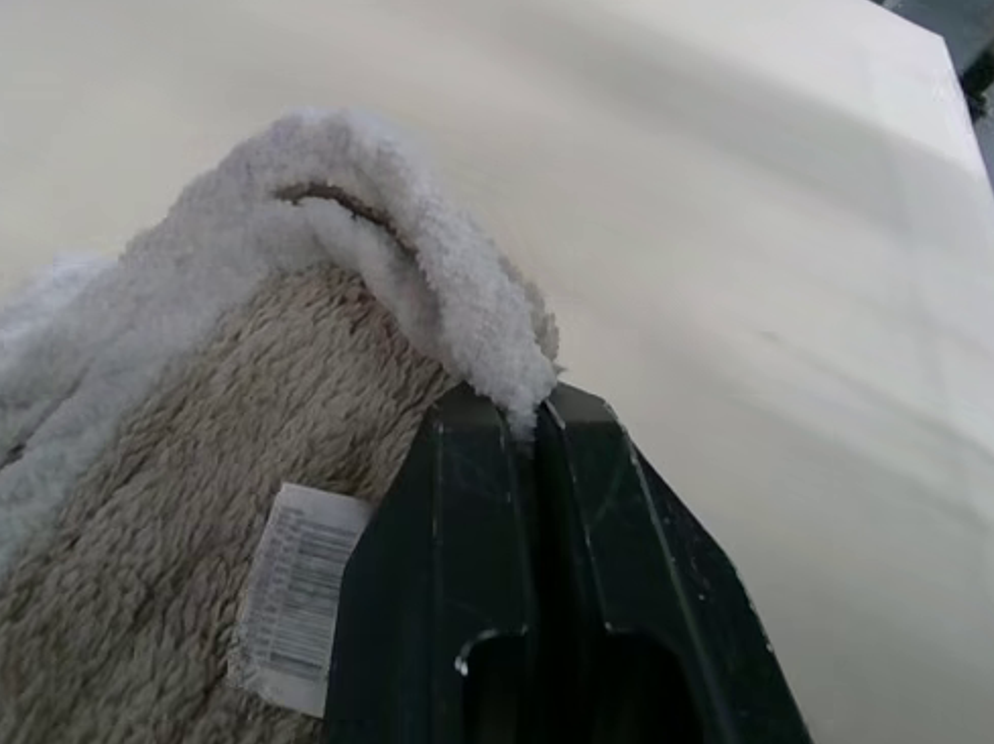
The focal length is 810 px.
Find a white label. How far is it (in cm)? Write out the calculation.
Pixel: (283, 641)
Opposite edges: (270, 703), (322, 492)
Apparent size = √((322 - 270)² + (703 - 492)²) = 217 px
Physical size ≈ 2.4 cm
Distance from the camera = focal length · physical size / apparent size = 810 · 2.4 / 217 = 9.0 cm
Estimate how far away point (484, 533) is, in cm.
6.6
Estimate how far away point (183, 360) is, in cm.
10.6
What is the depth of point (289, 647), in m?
0.09
